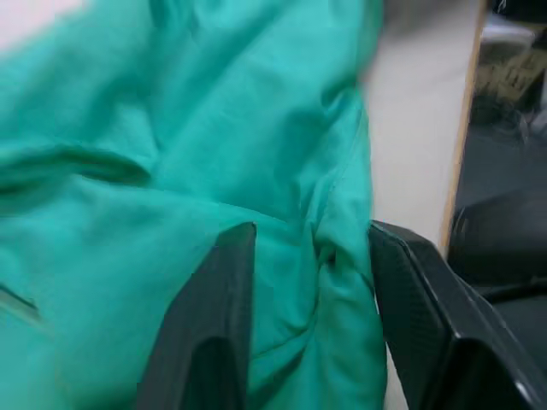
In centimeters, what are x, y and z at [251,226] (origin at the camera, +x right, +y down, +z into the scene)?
(-0.5, 0.5, 8.3)

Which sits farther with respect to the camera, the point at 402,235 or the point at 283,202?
the point at 283,202

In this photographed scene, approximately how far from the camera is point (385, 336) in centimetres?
7.9

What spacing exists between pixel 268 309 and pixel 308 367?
0.064ft

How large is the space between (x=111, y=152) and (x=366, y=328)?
4.18 inches

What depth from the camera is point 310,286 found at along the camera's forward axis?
4.05 inches

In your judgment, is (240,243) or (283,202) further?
(283,202)

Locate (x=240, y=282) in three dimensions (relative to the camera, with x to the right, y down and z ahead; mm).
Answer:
(-6, 16, 69)

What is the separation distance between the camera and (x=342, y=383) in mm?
85

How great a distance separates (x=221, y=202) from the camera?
11.5cm

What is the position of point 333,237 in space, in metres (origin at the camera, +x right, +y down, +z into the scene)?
(0.018, 0.009, 0.097)

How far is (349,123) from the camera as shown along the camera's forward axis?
0.430 ft

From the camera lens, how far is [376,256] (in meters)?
0.082

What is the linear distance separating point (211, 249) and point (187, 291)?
14 millimetres

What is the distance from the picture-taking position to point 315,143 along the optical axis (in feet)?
0.418

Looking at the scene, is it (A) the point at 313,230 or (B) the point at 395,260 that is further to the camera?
(A) the point at 313,230

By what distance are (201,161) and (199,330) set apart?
0.077m

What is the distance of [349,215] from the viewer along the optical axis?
0.332 feet

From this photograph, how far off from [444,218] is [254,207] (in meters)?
0.081

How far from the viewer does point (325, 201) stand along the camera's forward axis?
111 mm

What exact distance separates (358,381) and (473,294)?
3.7 cm
